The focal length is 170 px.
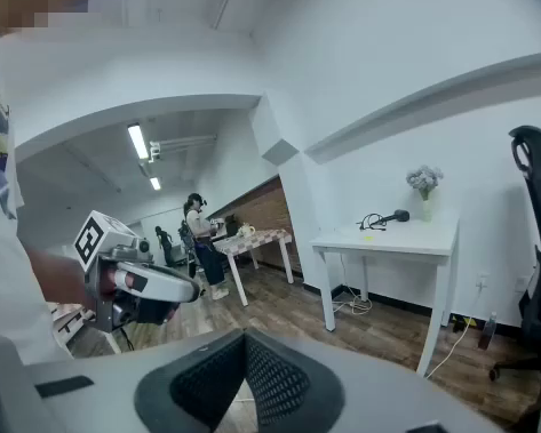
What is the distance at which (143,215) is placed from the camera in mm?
4779

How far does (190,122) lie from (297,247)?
10.752 feet

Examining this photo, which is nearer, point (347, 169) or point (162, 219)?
point (347, 169)

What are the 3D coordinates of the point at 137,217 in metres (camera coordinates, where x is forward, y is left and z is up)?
(4.680, 4.266, 0.089)

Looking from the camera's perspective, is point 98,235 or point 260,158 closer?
point 98,235

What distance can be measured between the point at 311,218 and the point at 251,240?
0.78 meters

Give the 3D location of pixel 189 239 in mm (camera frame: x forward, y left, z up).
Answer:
(2106, 1068, -284)

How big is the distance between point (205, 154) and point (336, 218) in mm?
4295

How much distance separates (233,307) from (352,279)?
1.46 m

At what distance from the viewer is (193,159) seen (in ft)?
16.01

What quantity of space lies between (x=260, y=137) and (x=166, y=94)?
1.03 metres

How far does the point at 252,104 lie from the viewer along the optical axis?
1.75 m

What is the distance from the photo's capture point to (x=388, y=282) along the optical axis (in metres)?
1.32

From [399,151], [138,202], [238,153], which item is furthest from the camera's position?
[138,202]

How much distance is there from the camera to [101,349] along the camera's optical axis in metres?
1.24

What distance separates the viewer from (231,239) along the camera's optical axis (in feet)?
8.26

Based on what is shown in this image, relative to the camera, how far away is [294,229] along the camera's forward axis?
6.720ft

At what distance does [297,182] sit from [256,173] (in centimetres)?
101.9

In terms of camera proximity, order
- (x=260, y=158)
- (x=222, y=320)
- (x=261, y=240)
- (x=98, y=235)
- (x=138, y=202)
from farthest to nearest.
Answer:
1. (x=138, y=202)
2. (x=260, y=158)
3. (x=261, y=240)
4. (x=222, y=320)
5. (x=98, y=235)

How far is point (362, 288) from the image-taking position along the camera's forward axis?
1525 mm

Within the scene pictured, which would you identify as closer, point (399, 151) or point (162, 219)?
point (399, 151)

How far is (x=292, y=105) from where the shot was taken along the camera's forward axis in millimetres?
1632

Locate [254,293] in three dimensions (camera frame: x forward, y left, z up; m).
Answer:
(2.296, 0.215, -1.090)
